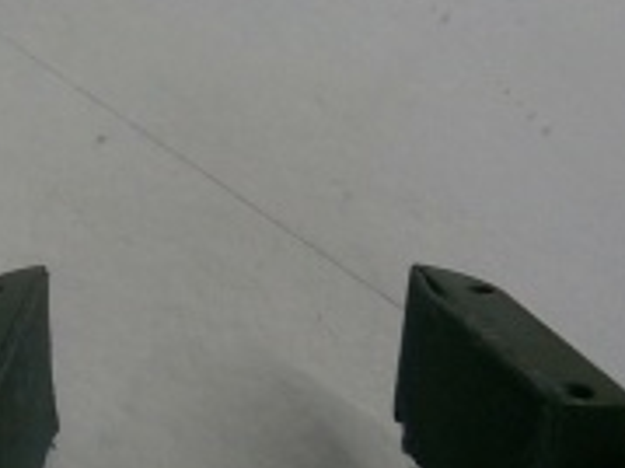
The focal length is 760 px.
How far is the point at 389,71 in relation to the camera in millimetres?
170

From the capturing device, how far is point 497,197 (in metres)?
0.157

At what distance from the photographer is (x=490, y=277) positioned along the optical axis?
0.146 meters

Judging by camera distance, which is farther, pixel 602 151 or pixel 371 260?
pixel 602 151

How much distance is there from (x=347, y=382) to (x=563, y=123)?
0.256ft

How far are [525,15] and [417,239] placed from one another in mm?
70

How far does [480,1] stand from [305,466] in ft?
0.389

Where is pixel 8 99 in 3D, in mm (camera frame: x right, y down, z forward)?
(-60, -27, 144)

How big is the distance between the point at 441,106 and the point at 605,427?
0.352 feet

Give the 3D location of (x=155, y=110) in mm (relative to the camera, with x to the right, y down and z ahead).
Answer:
(-32, -25, 151)

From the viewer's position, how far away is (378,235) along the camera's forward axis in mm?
146

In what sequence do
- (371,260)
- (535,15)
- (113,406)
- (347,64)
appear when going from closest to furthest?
1. (113,406)
2. (371,260)
3. (347,64)
4. (535,15)

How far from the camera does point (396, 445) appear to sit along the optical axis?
125 millimetres

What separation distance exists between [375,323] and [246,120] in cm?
4.9

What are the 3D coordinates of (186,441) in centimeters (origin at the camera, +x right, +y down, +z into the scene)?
(-2.0, 3.3, 11.6)

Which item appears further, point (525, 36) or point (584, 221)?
point (525, 36)

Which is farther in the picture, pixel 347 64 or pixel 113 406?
pixel 347 64

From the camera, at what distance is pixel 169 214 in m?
0.138

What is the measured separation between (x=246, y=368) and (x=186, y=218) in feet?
0.101

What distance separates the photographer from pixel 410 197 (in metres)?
0.152

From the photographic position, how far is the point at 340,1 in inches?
7.02

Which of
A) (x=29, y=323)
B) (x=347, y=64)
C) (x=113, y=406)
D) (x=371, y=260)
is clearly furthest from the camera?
(x=347, y=64)

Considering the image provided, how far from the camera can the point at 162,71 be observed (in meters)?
0.157
